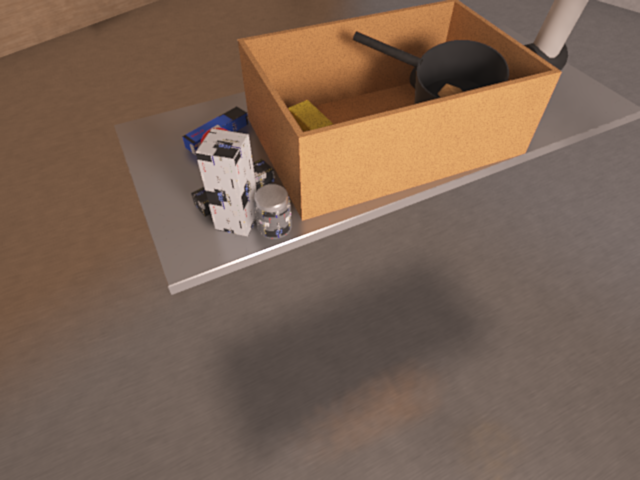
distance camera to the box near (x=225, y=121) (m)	1.14
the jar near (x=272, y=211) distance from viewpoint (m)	0.87
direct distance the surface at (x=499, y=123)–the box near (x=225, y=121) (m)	0.66
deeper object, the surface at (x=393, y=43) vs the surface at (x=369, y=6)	surface at (x=369, y=6)
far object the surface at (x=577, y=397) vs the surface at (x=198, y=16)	surface at (x=198, y=16)
